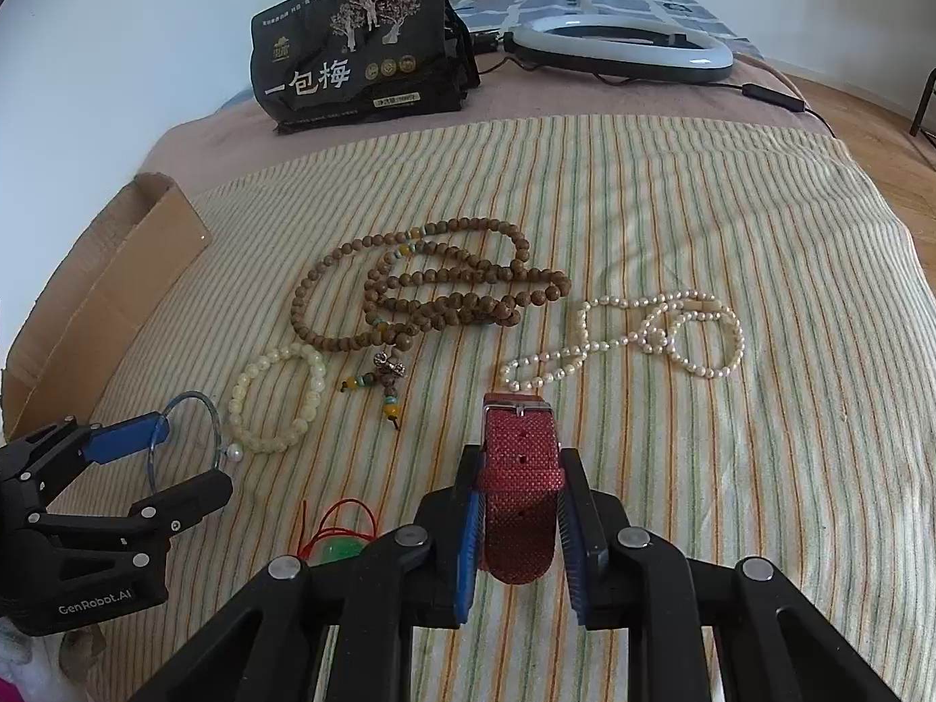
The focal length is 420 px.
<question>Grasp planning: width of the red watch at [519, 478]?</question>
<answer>2 cm</answer>
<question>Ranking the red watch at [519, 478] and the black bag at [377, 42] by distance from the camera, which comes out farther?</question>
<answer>the black bag</answer>
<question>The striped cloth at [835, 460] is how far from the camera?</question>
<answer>13 cm</answer>
